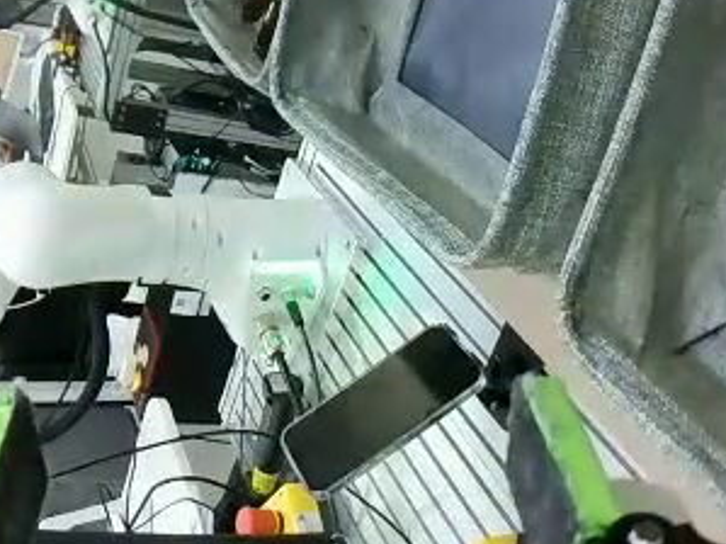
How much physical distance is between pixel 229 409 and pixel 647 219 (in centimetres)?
95.8

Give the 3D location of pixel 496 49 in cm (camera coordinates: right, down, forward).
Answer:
(8.5, -13.6, 53.4)

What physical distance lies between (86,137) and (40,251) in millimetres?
1693

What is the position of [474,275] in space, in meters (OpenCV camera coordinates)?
(0.070, 0.003, 0.553)

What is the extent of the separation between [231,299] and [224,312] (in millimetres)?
19

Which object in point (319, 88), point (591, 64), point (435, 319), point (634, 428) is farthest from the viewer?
point (435, 319)

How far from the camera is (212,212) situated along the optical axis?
989 millimetres

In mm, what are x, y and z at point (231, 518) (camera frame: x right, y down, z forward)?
(-156, 308, 1061)

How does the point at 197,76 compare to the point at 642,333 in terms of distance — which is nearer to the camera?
the point at 642,333

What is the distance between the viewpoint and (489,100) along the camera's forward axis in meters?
0.540

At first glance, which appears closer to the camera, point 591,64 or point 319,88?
point 591,64

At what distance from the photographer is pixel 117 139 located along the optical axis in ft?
8.156

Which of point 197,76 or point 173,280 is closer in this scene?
point 173,280

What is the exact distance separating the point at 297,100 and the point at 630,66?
289mm

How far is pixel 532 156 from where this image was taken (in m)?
0.384

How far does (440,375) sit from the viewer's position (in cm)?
67.6

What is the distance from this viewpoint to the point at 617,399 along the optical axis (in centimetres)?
32.5

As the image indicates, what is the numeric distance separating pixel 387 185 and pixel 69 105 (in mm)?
2162

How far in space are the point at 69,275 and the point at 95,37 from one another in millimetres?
1551

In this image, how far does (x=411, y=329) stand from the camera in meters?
0.867

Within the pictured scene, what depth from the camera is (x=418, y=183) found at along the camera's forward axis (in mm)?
512

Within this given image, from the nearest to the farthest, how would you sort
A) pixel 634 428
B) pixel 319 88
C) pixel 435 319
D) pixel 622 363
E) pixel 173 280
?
pixel 622 363, pixel 634 428, pixel 319 88, pixel 435 319, pixel 173 280

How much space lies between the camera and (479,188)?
20.86 inches
